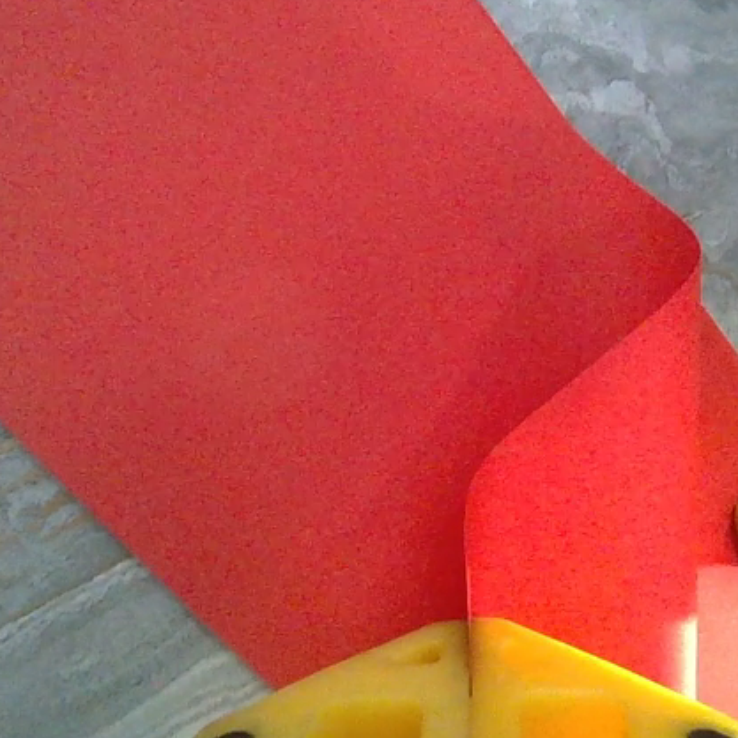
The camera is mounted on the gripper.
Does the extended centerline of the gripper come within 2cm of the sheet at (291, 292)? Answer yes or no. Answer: no
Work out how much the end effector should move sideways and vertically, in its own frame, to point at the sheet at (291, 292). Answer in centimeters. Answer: left: 3cm, up: 4cm
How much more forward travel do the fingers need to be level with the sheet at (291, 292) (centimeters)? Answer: about 3cm
